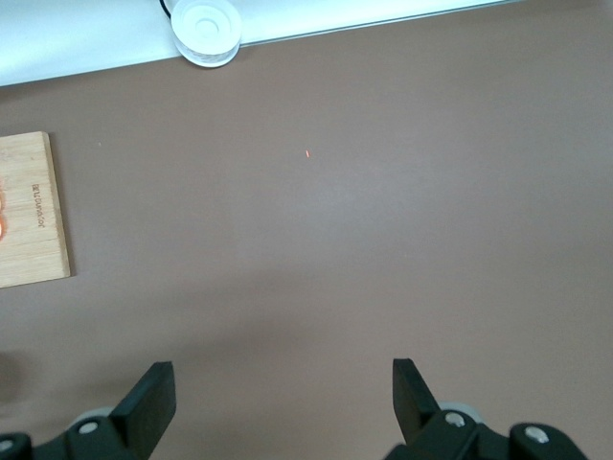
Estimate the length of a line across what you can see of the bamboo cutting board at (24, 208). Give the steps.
Actual size ~ 23.2 cm
Edges: (13, 136), (35, 281)
Apparent size = sqrt((35 - 13)**2 + (281 - 136)**2) = 147 px
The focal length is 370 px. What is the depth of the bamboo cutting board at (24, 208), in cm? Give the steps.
Depth = focal length * actual size / apparent size = 370 * 23.2 / 147 = 58.4 cm
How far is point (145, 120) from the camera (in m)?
0.602
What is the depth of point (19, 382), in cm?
59.5
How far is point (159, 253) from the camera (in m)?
0.599
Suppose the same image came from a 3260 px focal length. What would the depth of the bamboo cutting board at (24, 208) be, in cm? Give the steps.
Depth = focal length * actual size / apparent size = 3260 * 23.2 / 147 = 514.5 cm
